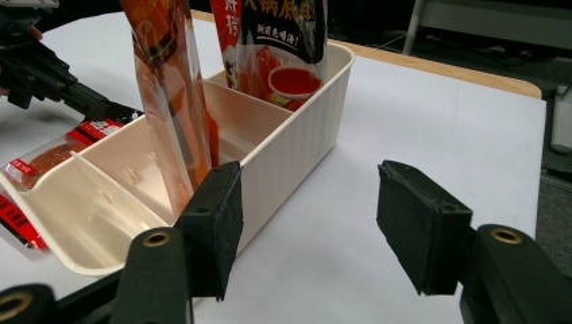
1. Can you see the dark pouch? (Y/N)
Y.
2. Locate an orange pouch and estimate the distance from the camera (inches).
167,88, 4.3 inches
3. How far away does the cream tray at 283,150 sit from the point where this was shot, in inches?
About 7.5 inches.
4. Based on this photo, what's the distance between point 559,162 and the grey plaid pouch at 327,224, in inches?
Not found.
